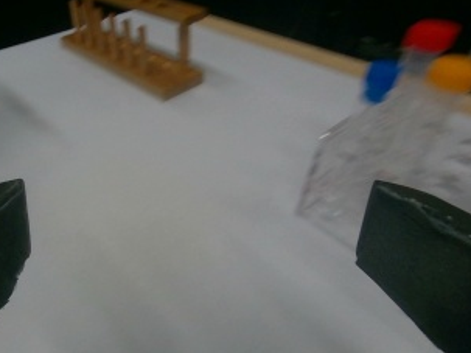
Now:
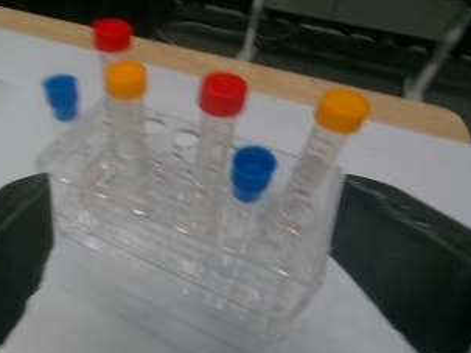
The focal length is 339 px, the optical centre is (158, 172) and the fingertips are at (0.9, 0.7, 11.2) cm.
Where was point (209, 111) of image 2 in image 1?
out of view
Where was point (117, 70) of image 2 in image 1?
[444, 65]
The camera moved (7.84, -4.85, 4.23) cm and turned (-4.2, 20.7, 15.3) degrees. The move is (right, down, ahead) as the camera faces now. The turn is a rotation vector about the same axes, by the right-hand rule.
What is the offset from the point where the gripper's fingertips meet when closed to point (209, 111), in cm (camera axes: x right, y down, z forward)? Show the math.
Match in image 1: out of view, so can't triangulate
Estimated depth ≈ 14.5 cm
Right of the camera = (x − centre x) × depth / focal length = (209 − 158) × 14.5 / 339 = 2.2 cm
Down from the camera = (y − centre y) × depth / focal length = (111 − 172) × 14.5 / 339 = -2.6 cm
Offset = (right, down, depth) − fingertips = (2.2, -2.6, 14.5) − (0.9, 0.7, 11.2) = (1.3, -3.3, 3.3) cm
Between the fingers? no
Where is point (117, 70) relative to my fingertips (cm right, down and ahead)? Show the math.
Match in image 1: (444, 65)
Lens distortion: small
Without the rotation = (444, 65) rotated by (4.2, -20.7, -15.3) degrees = (251, 13)
Parallax in x = 251 − 117 = 134 px
Pixels from centre = 251 − 158 = 93 px
Depth = (focal length × move right − pixels from centre × move ahead) / parallax = (339 × 7.84 − 93 × 4.23) / 134 = (2657.76 − 393.39) / 134 = 2264.37 / 134 = 16.9 cm
Right of the camera = (x − centre x) × depth / focal length = (117 − 158) × 16.9 / 339 = -2.0 cm
Down from the camera = (y − centre y) × depth / focal length = (70 − 172) × 16.9 / 339 = -5.1 cm
Offset = (right, down, depth) − fingertips = (-2.0, -5.1, 16.9) − (0.9, 0.7, 11.2) = (-2.9, -5.8, 5.7) cm
Between the fingers? no
